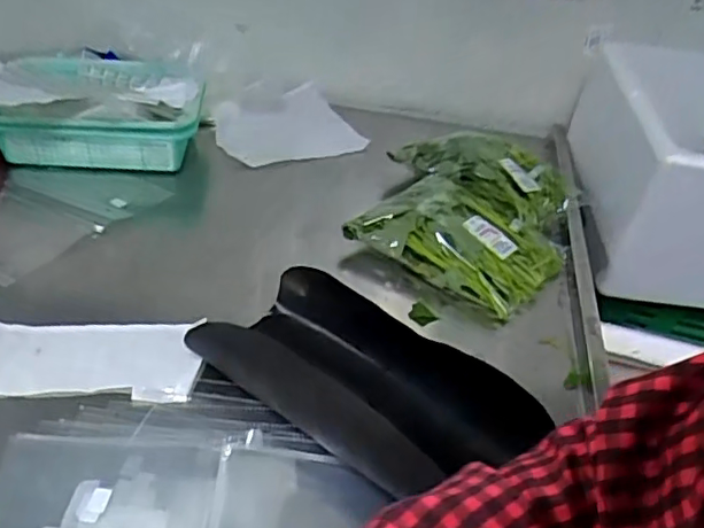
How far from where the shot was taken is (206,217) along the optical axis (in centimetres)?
137.0

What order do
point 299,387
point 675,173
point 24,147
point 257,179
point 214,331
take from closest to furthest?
point 299,387 → point 214,331 → point 675,173 → point 24,147 → point 257,179

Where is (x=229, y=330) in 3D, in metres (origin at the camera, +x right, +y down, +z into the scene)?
(-0.141, 0.076, 0.767)

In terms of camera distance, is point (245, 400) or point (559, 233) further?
point (559, 233)

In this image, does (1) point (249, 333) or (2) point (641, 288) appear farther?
(2) point (641, 288)

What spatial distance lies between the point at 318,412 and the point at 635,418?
0.36 metres

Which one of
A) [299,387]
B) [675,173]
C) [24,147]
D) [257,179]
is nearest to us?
[299,387]

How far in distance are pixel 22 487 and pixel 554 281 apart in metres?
0.82

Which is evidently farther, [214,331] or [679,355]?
[679,355]

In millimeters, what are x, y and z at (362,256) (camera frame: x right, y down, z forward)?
(17, -13, 1155)

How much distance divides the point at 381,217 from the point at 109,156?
1.959ft

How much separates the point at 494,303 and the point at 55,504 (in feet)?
2.13

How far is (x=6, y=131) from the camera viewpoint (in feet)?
4.11

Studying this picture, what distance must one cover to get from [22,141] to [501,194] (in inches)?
36.13

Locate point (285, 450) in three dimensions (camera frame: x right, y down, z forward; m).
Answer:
(-0.072, 0.202, 0.726)

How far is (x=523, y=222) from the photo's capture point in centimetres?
118.0

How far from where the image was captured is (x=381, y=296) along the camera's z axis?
110.9cm

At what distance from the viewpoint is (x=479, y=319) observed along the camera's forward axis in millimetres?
1018

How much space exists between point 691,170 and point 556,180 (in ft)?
0.91

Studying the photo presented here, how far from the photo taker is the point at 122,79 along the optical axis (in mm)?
1576

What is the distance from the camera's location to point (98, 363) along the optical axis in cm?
82.6

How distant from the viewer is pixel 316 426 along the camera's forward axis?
2.258ft

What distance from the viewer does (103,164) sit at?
1.35 meters
